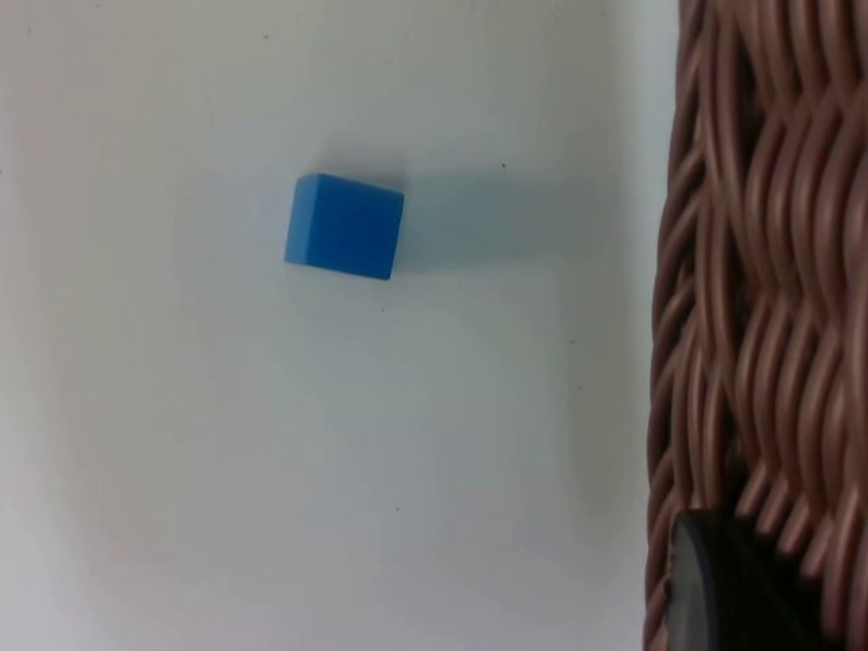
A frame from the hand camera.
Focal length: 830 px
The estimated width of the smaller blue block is 37 millimeters.
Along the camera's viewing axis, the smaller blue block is 262 millimeters out.
